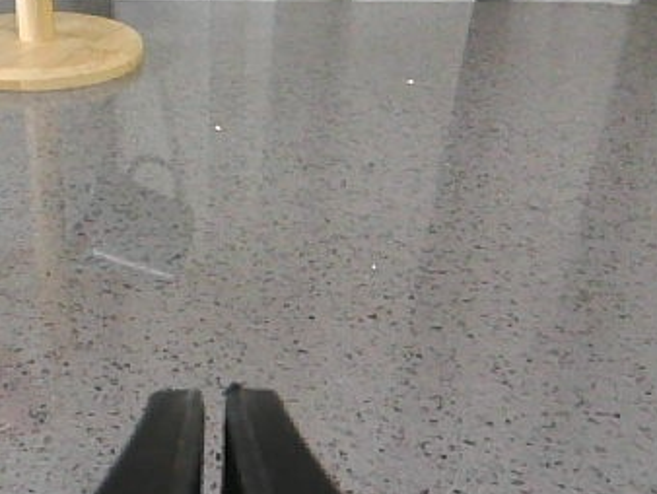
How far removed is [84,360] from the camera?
0.992 ft

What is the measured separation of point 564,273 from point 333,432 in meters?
0.140

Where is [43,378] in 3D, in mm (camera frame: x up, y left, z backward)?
(-41, 89, -292)

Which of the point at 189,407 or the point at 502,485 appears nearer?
the point at 189,407

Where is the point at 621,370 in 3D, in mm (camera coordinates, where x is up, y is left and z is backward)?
(-40, -93, -326)

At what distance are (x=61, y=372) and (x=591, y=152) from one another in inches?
12.12

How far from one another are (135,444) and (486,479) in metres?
0.191

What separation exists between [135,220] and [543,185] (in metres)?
0.190

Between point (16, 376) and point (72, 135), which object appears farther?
point (72, 135)

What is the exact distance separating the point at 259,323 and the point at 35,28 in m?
0.332

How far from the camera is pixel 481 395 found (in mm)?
306

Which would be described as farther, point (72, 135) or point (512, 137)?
point (512, 137)

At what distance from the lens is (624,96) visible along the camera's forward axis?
0.582m

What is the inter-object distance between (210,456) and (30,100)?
1.031 ft

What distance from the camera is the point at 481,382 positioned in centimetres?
31.3

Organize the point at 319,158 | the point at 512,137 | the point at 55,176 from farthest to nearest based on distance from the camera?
the point at 512,137, the point at 319,158, the point at 55,176

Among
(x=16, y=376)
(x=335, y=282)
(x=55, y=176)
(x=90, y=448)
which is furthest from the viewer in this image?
(x=55, y=176)

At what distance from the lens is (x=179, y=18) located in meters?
0.677

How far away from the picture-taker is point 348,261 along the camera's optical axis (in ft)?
1.240

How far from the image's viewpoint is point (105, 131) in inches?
18.96

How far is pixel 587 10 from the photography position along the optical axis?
75.8 centimetres

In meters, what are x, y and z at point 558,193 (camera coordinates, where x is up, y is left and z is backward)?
(0.024, -0.103, -0.452)

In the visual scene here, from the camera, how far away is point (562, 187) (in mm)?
459
